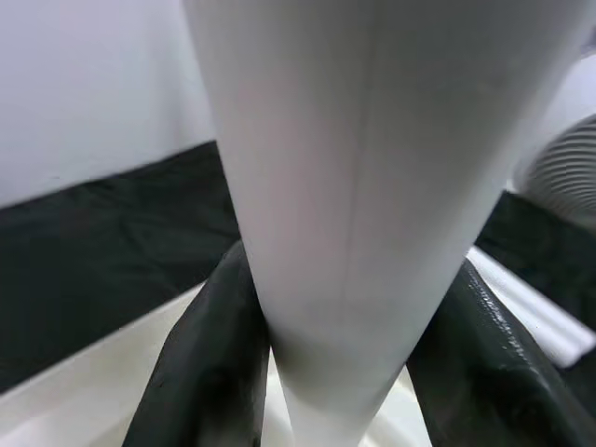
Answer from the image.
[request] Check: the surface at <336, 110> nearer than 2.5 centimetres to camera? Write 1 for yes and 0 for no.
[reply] 0
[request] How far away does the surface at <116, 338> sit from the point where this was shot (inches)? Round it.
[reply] 10 inches
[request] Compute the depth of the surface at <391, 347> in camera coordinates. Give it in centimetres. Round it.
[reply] 6 centimetres
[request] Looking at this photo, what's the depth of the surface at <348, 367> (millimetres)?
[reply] 65 millimetres
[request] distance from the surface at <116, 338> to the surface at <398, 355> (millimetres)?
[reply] 253 millimetres
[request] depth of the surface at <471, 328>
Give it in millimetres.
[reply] 60 millimetres
